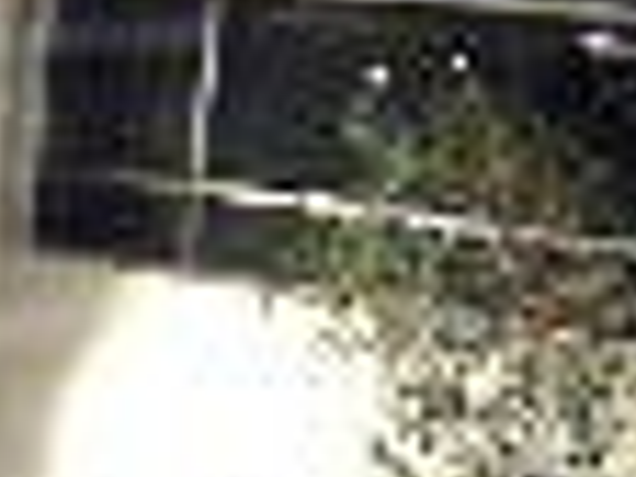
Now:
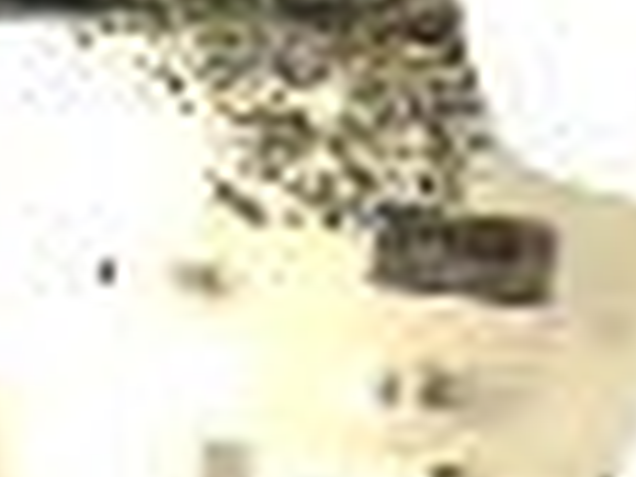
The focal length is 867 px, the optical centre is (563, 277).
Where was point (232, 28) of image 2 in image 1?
[402, 304]
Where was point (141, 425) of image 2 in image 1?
out of view
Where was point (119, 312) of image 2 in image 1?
out of view
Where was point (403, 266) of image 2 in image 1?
out of view
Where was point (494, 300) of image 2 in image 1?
out of view
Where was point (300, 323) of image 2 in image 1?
out of view
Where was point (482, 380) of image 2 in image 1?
out of view
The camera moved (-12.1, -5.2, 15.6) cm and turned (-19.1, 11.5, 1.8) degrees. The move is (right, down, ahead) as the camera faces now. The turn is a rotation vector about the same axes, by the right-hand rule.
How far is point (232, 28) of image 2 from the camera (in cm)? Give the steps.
Same point in image 1: (402, 304)
Lens distortion: too large to triangulate
Depth ≈ 258.6 cm
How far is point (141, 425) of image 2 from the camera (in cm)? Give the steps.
Same point in image 1: out of view, so can't triangulate
Depth ≈ 330.7 cm
